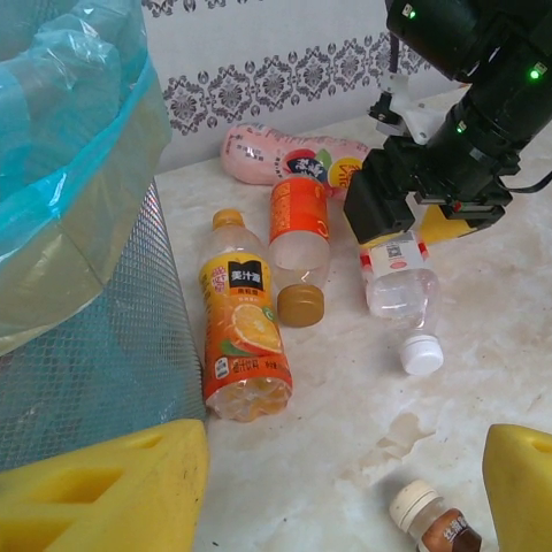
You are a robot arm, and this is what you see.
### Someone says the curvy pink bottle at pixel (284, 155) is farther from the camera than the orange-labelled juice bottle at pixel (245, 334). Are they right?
yes

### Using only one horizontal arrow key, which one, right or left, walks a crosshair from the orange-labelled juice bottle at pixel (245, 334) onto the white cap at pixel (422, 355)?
right

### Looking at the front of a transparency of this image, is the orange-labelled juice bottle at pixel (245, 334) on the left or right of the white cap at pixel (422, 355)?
left

